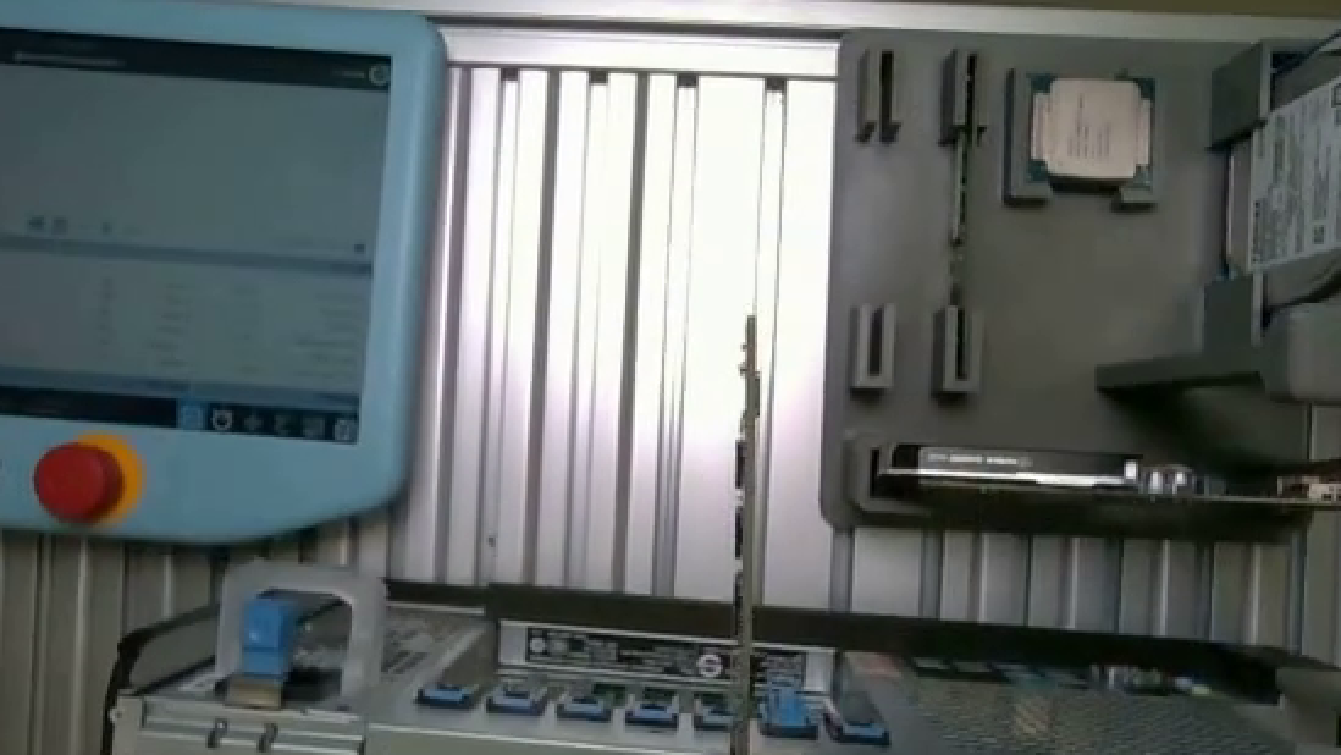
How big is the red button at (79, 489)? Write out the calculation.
Physical size ~ 3.1 cm
Edge pixels: (79, 443), (79, 521)
Size in pixels = 521 - 443 = 78 px
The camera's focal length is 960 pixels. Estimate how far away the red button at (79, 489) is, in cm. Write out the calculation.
Distance = focal length * physical size / size in pixels = 960 * 3.1 / 78 = 38.2 cm
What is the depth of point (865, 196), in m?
0.420
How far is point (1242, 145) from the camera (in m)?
0.401
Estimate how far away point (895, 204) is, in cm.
41.9
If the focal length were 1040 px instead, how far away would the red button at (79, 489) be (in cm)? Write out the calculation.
Distance = focal length * physical size / size in pixels = 1040 * 3.1 / 78 = 41.3 cm
